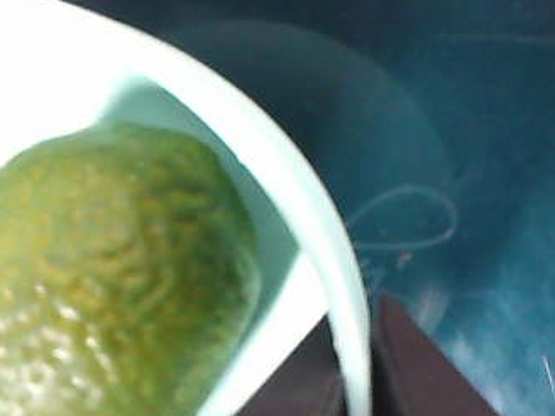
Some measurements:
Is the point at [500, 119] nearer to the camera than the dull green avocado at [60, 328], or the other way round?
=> the dull green avocado at [60, 328]
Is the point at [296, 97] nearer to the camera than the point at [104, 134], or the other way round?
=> the point at [104, 134]
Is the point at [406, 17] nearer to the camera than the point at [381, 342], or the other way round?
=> the point at [381, 342]
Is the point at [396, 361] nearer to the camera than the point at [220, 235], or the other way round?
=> the point at [396, 361]
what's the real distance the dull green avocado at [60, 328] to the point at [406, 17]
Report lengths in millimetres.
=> roughly 82 mm
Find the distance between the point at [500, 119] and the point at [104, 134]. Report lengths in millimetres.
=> roughly 72 mm
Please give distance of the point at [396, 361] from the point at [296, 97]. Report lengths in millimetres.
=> roughly 69 mm
